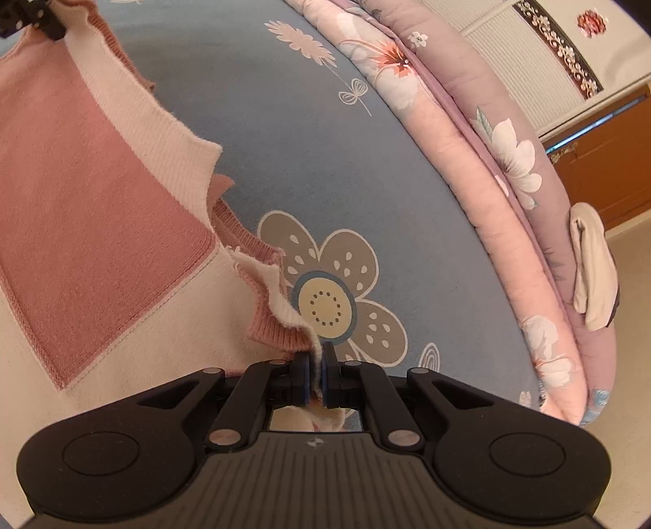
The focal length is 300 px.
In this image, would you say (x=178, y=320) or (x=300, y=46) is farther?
(x=300, y=46)

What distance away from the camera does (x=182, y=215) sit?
0.157m

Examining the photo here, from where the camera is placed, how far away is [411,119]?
0.469 m

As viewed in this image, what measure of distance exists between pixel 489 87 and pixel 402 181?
0.848 feet

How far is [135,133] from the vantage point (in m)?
0.153

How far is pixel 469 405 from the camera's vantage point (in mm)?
73

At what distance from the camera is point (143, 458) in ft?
0.152

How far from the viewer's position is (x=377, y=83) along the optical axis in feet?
1.547

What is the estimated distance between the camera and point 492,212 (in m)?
0.460

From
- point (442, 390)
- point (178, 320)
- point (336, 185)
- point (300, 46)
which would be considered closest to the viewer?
point (442, 390)

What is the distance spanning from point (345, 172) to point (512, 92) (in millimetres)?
1896

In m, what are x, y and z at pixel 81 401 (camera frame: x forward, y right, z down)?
(0.109, -0.115, 0.060)

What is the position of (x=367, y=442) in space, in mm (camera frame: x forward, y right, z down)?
(57, 11, 34)

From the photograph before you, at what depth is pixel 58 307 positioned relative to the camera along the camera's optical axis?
11.6cm

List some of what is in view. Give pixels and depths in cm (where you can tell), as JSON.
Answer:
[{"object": "sweater", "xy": [89, 195], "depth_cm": 14.2}, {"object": "pale cloth", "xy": [592, 265]}, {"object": "pink quilt", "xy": [480, 134], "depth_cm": 42.7}, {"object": "bedsheet", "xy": [334, 305], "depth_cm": 25.9}]

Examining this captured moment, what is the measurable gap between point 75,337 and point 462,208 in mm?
572

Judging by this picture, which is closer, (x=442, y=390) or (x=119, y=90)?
(x=442, y=390)

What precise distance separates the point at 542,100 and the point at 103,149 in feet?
7.081
